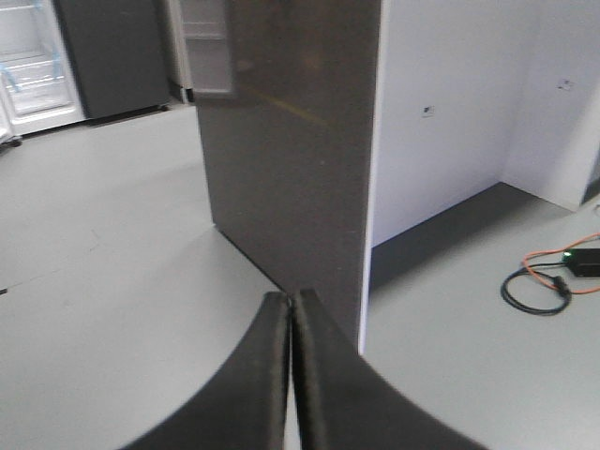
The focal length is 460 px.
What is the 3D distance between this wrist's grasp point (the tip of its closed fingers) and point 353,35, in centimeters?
82.1

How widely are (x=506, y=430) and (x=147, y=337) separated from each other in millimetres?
928

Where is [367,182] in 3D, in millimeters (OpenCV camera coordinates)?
(163, -48, 965)

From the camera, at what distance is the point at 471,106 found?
1631mm

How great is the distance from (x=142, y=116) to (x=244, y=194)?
5.064 ft

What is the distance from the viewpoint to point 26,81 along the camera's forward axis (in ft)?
7.994

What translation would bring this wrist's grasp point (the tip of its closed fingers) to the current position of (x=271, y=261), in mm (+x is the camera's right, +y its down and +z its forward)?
(-54, 144, 1327)

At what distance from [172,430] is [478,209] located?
191.6 cm

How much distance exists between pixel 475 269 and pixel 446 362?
1.376 feet

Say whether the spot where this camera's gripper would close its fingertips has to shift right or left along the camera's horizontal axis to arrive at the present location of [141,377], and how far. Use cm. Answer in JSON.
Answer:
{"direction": "left", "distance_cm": 37.7}

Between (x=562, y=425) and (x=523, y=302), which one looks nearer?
(x=562, y=425)

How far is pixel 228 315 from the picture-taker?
136.6 centimetres

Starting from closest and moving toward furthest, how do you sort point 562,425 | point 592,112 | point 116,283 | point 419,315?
point 562,425 < point 419,315 < point 116,283 < point 592,112

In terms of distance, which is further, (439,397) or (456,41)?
(456,41)

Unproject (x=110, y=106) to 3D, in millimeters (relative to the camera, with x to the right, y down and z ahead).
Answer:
(-1002, -556, 2621)

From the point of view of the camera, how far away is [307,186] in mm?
1145

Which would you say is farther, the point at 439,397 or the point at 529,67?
the point at 529,67

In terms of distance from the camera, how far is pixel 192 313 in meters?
1.373

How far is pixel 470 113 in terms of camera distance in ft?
5.405

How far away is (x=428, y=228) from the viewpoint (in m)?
1.724

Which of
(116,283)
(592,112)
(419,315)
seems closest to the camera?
(419,315)

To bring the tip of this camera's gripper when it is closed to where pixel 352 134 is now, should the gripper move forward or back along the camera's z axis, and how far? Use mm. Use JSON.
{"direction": "forward", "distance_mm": 826}

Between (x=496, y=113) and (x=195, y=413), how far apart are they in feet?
6.236

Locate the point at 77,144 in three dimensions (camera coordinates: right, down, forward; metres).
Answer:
(-1.089, -0.312, 2.408)

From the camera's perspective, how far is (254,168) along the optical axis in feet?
4.382

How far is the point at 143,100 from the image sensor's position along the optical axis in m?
2.716

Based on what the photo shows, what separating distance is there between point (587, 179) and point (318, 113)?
1.284 m
